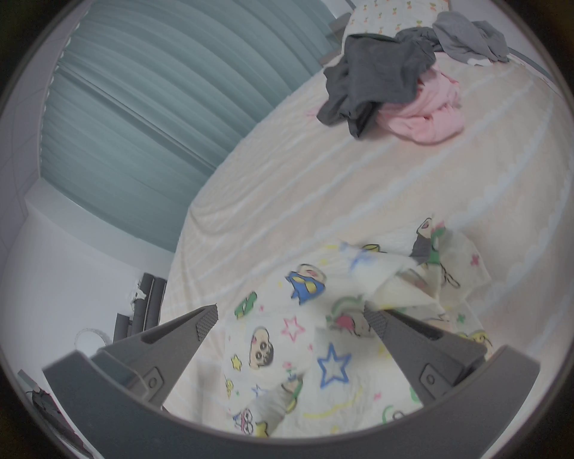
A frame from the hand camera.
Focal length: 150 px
From where this photo was taken, how far away is point 407,136, in meters? Number only.
0.159
How much distance separates the camera from point 417,219, in meters? Number only.
0.134
Tell me if point 294,365 is nearer to the camera than 0.05 m. (Y/N)
N.
Distance of point 221,141 from the lens, in meters? Number only.
1.183
What depth does the camera see point 295,157 at, in meters? Number only.
0.352
